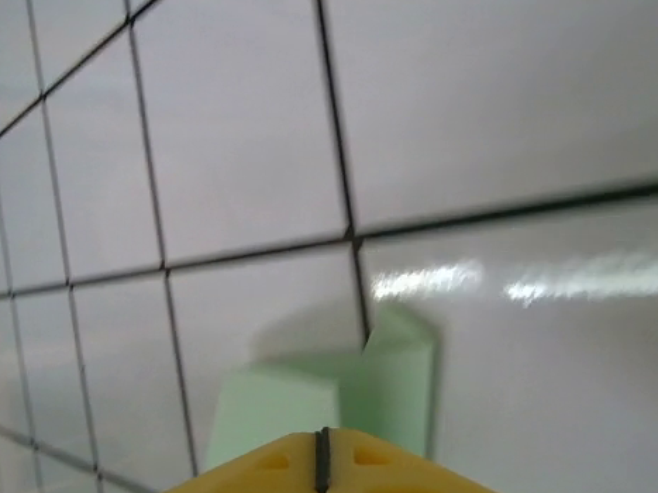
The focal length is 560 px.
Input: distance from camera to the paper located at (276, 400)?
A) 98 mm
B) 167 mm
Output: B
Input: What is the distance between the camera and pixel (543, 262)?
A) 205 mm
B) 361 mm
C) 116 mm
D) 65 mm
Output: C
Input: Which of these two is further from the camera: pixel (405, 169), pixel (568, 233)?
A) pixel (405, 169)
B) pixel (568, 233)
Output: A
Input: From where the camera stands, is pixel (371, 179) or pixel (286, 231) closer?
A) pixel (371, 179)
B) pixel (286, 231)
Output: A
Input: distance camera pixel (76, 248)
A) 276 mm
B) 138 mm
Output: A
